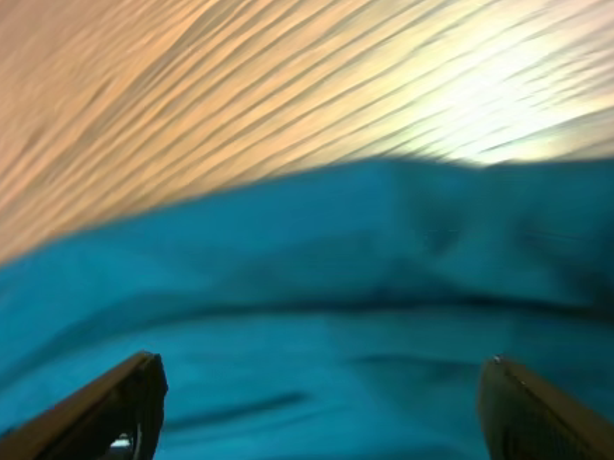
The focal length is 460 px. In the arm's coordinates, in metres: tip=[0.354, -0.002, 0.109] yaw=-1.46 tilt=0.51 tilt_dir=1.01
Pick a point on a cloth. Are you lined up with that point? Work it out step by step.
Cloth: pixel (325, 289)
Going straight down, the gripper lands at: (421, 267)
Gap right in the image: about -0.046 m
Gap up in the image: about -0.016 m
Image right, in the arm's axes = (cos(yaw), sin(yaw)) = (cos(-1.46), sin(-1.46)) = (0.111, -0.994)
Image up, in the arm's axes = (-sin(yaw), cos(yaw)) = (0.994, 0.111)
Move = gap right * image right + gap up * image up = -0.046 * (0.111, -0.994) + (-0.016) * (0.994, 0.111) = (-0.021, 0.044) m
Goal = tip + move = (0.354, -0.002) + (-0.021, 0.044) = (0.333, 0.042) m
Length of the move = sqrt((-0.021)^2 + 0.044^2) = 0.049 m
Lined up (within 0.02 m)? 0.049 >= 0.02, so no
